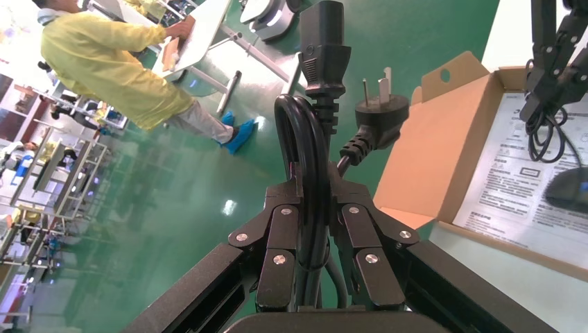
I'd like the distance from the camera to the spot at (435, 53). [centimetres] 146.7 centimetres.
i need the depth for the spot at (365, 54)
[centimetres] 179.3 centimetres.
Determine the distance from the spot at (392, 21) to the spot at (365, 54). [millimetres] 230 millimetres.
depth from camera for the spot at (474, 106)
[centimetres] 45.2 centimetres.
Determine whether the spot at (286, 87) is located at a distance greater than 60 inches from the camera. Yes.
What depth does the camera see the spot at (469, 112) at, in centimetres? 46.0 centimetres.
